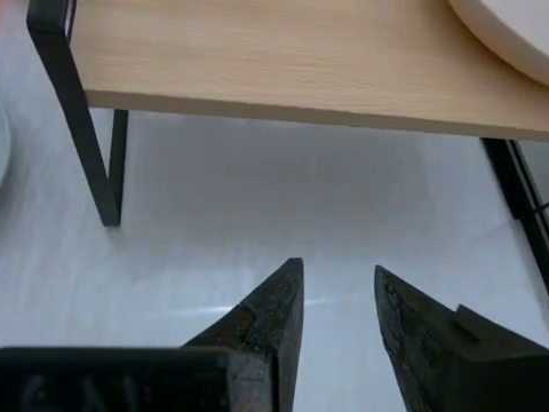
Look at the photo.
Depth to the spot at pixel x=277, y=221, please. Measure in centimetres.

30.7 cm

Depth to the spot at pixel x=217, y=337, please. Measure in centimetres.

6.3 cm

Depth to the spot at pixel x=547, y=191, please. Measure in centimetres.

36.2 cm

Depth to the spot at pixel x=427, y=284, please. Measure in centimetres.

31.5 cm

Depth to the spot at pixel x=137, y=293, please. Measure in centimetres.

26.0 cm

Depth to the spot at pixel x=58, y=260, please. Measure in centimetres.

25.7 cm

